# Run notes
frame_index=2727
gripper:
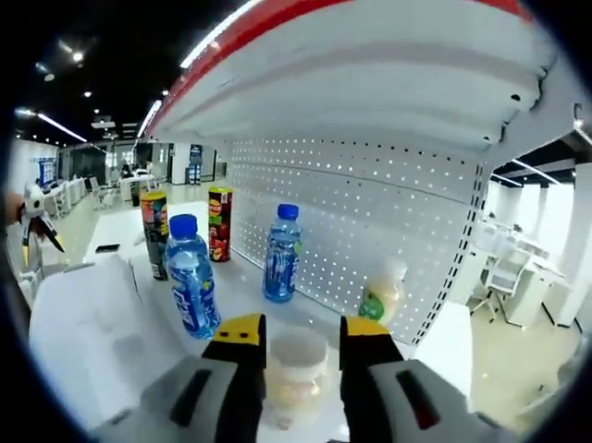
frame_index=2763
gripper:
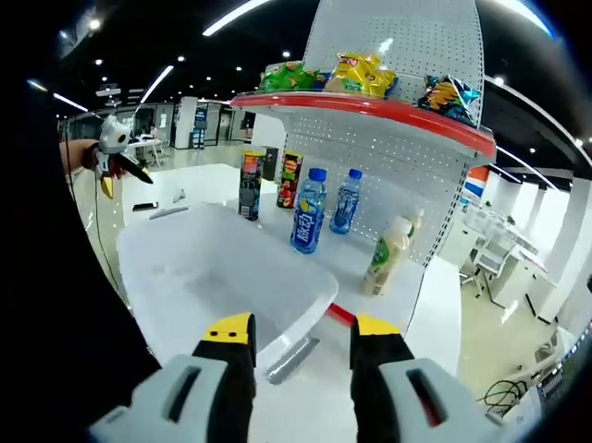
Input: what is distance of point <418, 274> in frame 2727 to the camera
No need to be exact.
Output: about 12 inches
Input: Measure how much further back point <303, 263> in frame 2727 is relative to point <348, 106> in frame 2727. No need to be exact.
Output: about 11 inches
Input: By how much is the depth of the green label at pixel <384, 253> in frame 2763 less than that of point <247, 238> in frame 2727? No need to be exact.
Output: 10 inches
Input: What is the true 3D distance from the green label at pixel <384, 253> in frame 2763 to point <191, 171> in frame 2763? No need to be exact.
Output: about 72 inches
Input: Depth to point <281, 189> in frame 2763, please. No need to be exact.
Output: about 27 inches
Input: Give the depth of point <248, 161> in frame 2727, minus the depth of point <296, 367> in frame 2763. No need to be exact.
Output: 8 inches
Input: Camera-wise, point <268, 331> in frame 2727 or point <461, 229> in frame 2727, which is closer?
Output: point <461, 229> in frame 2727
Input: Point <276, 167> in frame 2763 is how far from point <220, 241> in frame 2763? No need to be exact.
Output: about 113 inches
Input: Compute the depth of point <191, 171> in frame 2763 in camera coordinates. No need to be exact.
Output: about 62 inches
